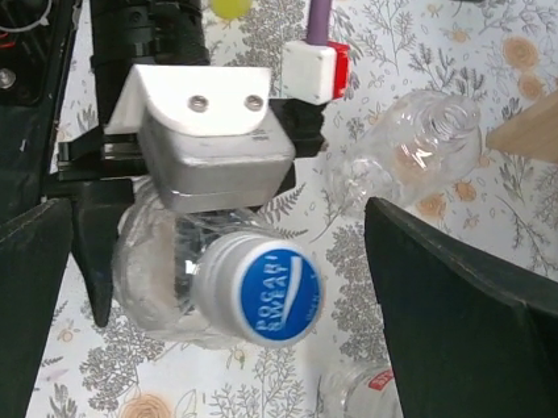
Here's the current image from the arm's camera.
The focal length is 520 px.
Work out how long the white bottle cap is.
[1] 0.8 inches
[2] 5.2 inches
[3] 1.5 inches
[4] 2.8 inches
Answer: 3
how wide would u say the white bottle cap is
[1] 1.1 inches
[2] 1.6 inches
Answer: 1
Of the small red label at (x=380, y=381) and the white bottle cap, which one is farther from the camera?
[1] the white bottle cap
[2] the small red label
Answer: 2
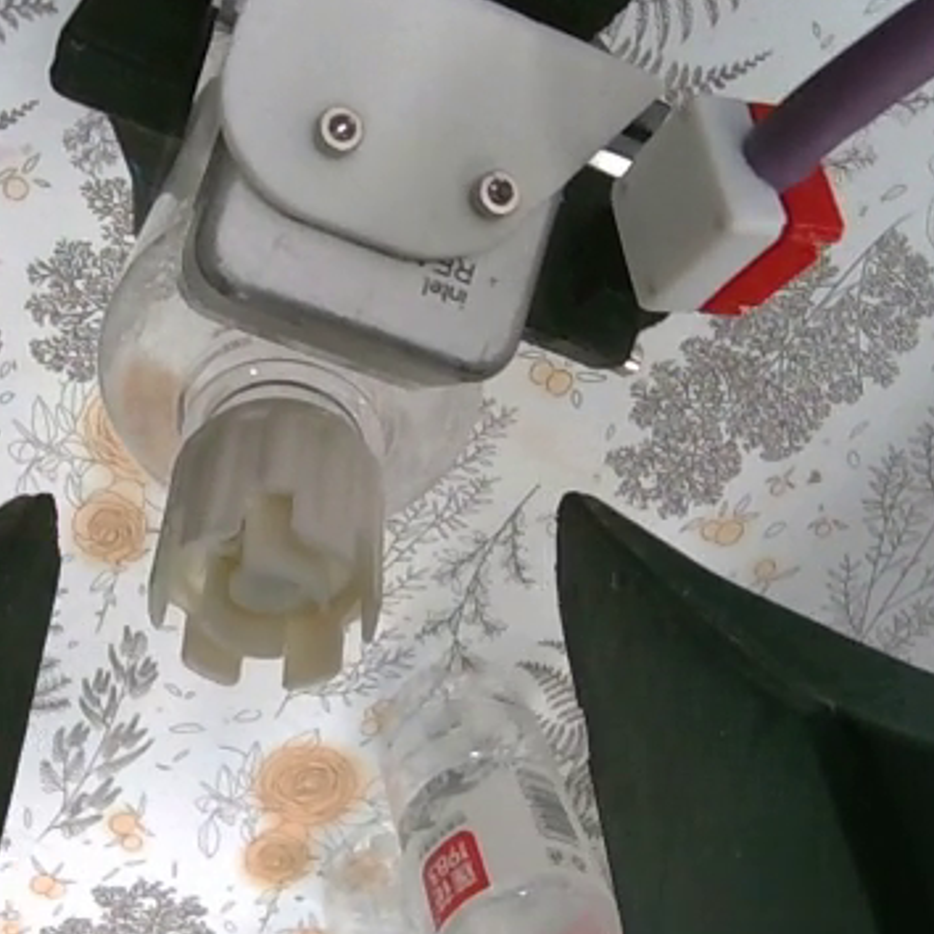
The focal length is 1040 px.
how wide would u say the white cap at (x=270, y=550) is
[1] 1.2 inches
[2] 2.7 inches
[3] 1.8 inches
Answer: 1
Of the white cap at (x=270, y=550) and the bottle at (x=505, y=885), which one is farther from the camera?
[1] the bottle
[2] the white cap
Answer: 1
